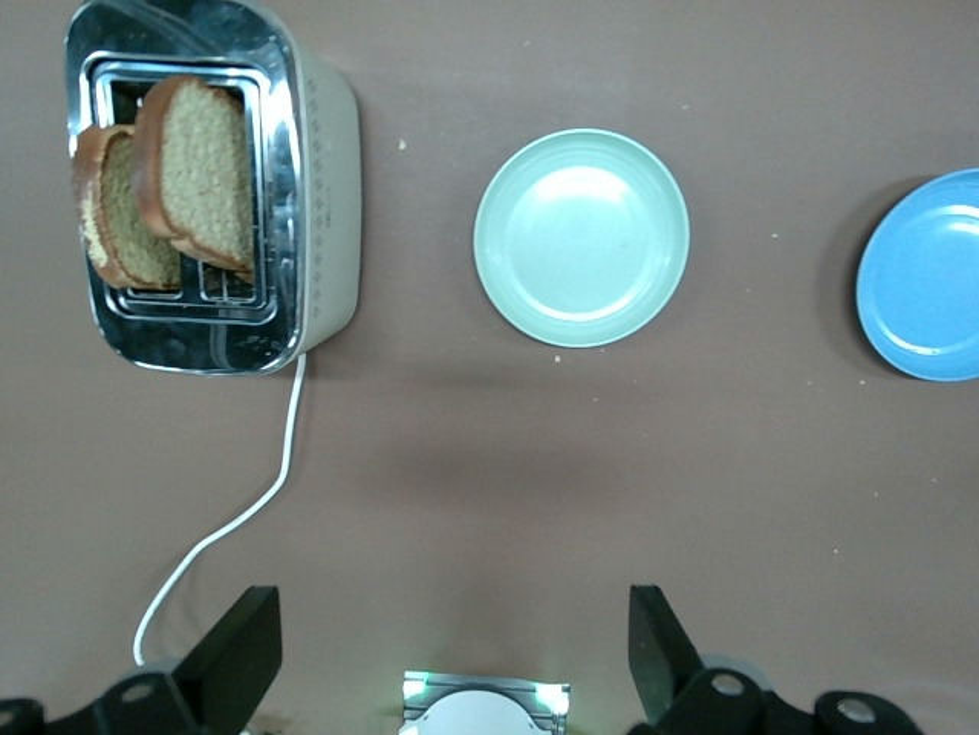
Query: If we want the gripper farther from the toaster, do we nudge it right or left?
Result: Right.
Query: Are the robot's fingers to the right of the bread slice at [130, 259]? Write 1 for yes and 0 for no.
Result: 1
